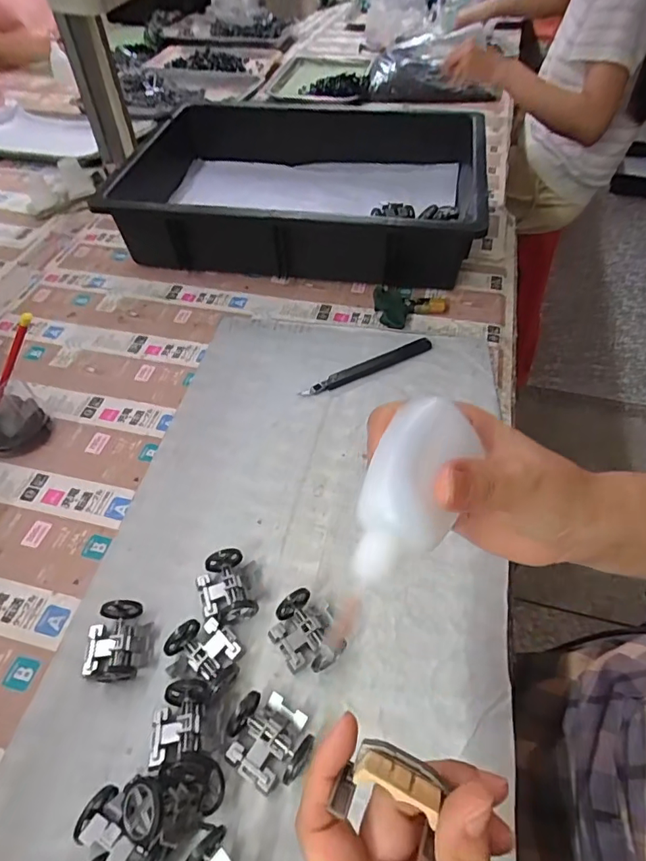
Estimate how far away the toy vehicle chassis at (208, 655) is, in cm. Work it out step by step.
Edges: (165, 641), (238, 671)
Physical span across the view ≈ 5.2 cm
Apparent span = sqrt((238 - 165)^2 + (671 - 641)^2) = 79 px
Focal length ≈ 490 px
Distance from the camera = focal length * physical span / apparent span = 490 * 5.2 / 79 = 32.3 cm
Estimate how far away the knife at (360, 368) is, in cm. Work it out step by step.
Edges: (300, 395), (430, 342)
Physical span across the view ≈ 14.5 cm
Apparent span = sqrt((430 - 300)^2 + (395 - 342)^2) = 140 px
Distance from the camera = focal length * physical span / apparent span = 490 * 14.5 / 140 = 50.8 cm
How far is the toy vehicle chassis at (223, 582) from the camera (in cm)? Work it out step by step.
Edges: (212, 553), (234, 624)
Physical span across the view ≈ 5.4 cm
Apparent span = sqrt((234 - 212)^2 + (624 - 553)^2) = 74 px
Distance from the camera = focal length * physical span / apparent span = 490 * 5.4 / 74 = 35.8 cm
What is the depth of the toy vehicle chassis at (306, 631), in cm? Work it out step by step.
Edges: (283, 598), (328, 667)
Physical span across the view ≈ 5.6 cm
Apparent span = sqrt((328 - 283)^2 + (667 - 598)^2) = 82 px
Distance from the camera = focal length * physical span / apparent span = 490 * 5.6 / 82 = 33.5 cm
